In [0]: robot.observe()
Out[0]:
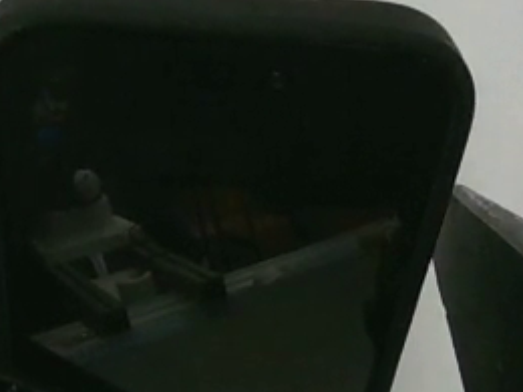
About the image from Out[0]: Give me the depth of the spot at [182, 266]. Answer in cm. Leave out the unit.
13.7
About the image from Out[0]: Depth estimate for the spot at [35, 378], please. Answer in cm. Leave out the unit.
14.7
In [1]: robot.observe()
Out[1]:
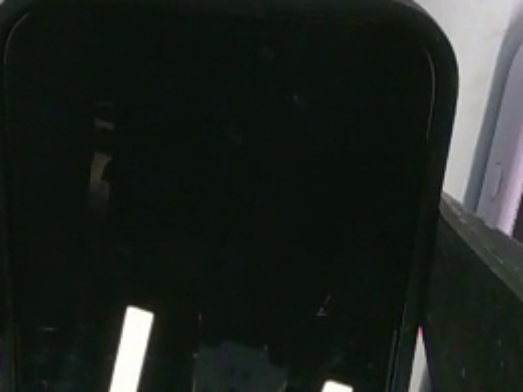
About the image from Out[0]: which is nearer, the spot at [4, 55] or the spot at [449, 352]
spot at [4, 55]
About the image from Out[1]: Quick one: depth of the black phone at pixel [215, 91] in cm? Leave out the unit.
12.7
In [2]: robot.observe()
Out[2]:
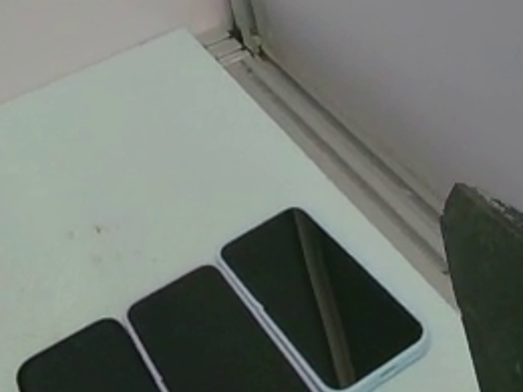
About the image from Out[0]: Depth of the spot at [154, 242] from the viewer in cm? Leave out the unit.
13.4
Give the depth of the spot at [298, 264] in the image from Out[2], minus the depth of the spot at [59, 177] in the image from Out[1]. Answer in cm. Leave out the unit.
39.9
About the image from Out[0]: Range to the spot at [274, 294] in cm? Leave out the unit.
14.3
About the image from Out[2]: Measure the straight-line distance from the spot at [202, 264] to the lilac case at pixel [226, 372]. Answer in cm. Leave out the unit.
10.1
